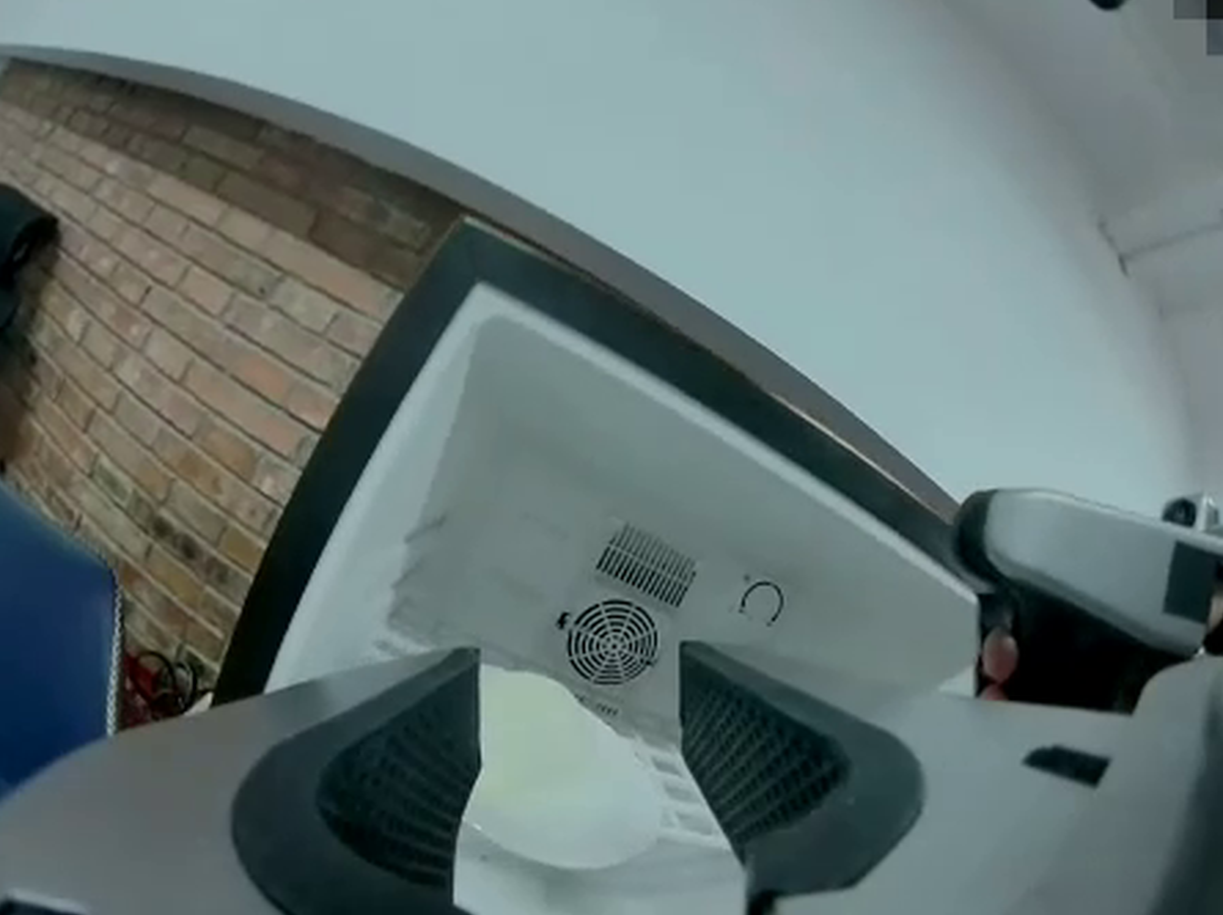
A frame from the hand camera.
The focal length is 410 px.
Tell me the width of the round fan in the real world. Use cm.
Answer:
8.0
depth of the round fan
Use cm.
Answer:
34.1
